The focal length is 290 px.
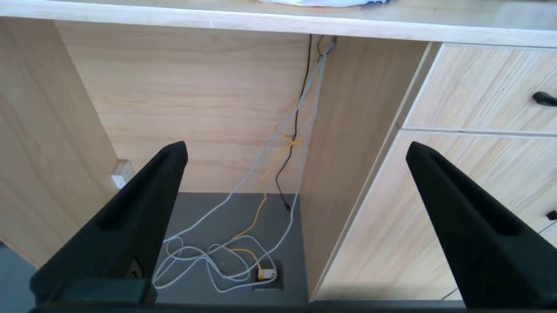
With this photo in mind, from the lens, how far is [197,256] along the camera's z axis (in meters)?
1.119

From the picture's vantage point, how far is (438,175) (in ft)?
0.356

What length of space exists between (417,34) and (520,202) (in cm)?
44.9

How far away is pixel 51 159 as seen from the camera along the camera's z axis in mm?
779

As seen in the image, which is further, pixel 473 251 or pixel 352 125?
pixel 352 125

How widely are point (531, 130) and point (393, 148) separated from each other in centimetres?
18.9

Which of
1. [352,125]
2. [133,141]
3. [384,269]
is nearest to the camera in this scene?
[352,125]

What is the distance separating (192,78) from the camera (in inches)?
35.30

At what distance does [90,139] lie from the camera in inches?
37.20

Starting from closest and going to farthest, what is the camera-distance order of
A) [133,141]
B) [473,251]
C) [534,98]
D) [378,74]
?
[473,251] → [534,98] → [378,74] → [133,141]

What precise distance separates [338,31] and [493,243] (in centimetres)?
26.6

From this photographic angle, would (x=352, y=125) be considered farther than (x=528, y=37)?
Yes

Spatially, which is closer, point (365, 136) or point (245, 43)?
point (365, 136)

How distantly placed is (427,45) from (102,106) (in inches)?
38.70

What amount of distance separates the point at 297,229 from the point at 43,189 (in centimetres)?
84.2

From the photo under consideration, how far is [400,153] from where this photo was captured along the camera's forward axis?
17.55 inches

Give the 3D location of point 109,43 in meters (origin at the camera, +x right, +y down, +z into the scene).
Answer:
(-0.478, -0.330, 0.813)

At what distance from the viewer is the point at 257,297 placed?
104.3 centimetres

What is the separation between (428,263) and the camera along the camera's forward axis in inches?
29.70

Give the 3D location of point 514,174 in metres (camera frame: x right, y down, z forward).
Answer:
(0.390, 0.022, 0.490)

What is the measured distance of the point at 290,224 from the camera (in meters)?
1.213

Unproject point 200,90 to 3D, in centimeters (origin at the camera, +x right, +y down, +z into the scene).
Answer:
(-25.3, -22.3, 92.5)

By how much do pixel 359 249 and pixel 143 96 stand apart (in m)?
0.792
